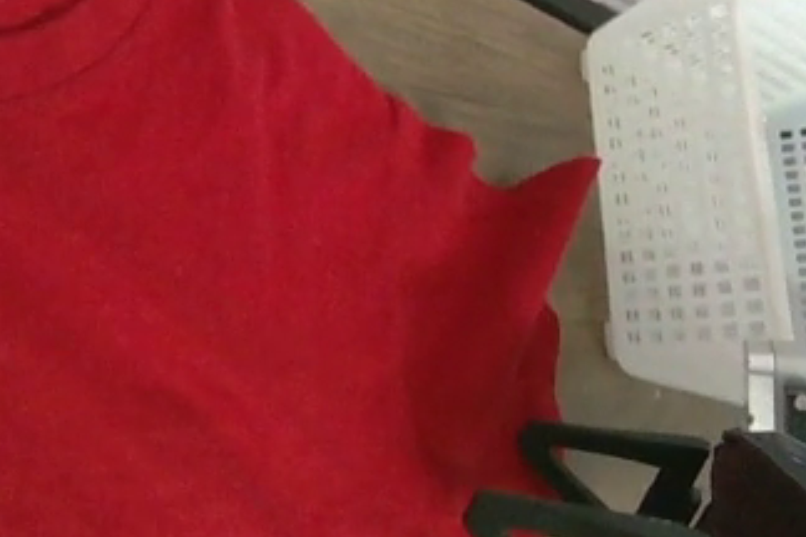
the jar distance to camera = no jar in view
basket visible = yes
